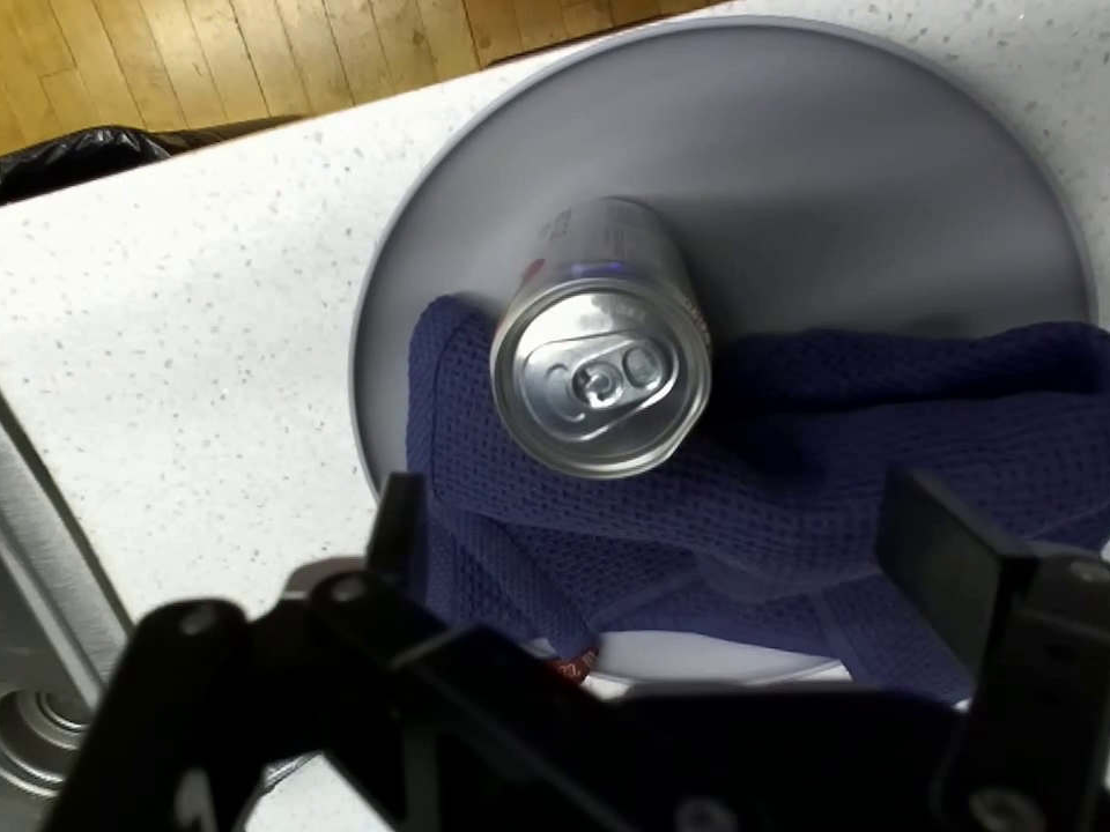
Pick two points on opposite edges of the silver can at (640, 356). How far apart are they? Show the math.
Real span: about 5.3 cm
Opposite edges: (513, 299), (709, 387)
Apparent span = sqrt((709 - 513)^2 + (387 - 299)^2) = 215 px
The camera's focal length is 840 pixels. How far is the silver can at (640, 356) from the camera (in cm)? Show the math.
Distance = focal length * real span / apparent span = 840 * 5.3 / 215 = 20.7 cm
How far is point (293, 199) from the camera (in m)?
0.307
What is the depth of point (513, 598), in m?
0.355
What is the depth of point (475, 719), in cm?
8.4
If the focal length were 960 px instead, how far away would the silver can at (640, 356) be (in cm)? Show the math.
Distance = focal length * real span / apparent span = 960 * 5.3 / 215 = 23.7 cm
